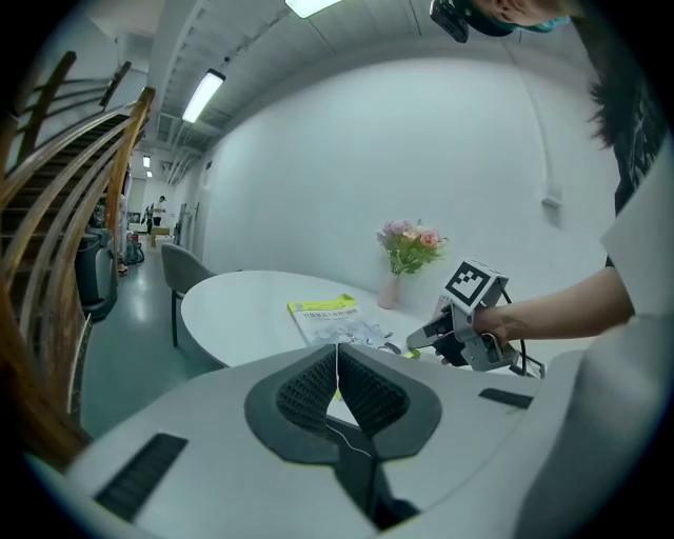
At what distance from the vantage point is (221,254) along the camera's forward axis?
1.579m

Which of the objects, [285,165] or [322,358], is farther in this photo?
[285,165]

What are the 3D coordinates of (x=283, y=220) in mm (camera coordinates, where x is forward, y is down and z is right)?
(1004, -316, -346)

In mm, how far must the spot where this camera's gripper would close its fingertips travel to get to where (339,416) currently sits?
134

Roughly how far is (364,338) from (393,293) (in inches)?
10.52

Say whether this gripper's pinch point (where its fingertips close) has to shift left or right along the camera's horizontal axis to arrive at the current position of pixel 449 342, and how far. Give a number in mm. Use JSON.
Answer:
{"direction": "right", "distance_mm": 174}

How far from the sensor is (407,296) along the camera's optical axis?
622 millimetres

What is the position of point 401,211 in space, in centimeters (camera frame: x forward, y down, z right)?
(62.7, -24.2, 27.8)

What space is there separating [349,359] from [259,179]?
4.962ft

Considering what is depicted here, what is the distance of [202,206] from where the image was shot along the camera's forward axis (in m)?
2.135

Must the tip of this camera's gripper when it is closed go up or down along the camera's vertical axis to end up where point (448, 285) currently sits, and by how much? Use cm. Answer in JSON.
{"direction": "up", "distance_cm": 2.6}

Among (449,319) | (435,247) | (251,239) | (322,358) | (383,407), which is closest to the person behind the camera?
(383,407)

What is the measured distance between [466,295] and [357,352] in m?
0.195

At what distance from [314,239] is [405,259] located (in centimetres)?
53.1

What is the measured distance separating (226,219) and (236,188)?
0.347m

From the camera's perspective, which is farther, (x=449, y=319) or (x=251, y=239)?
(x=251, y=239)

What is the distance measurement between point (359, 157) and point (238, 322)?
2.847 ft

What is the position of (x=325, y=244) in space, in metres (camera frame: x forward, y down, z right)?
(0.831, -0.123, -0.054)

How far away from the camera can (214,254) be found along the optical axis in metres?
1.715

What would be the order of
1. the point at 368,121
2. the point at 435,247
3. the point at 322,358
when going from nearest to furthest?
the point at 322,358
the point at 435,247
the point at 368,121

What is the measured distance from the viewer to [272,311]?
36.0cm

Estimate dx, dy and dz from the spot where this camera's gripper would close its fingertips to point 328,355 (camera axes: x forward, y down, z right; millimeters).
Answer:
(-18, 1, -13)

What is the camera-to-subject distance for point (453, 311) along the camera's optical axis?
195 mm

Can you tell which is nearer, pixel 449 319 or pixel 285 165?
pixel 449 319

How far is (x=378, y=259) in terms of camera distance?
0.688 metres

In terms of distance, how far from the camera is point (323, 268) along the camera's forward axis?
33.06 inches

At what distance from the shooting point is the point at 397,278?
0.523m
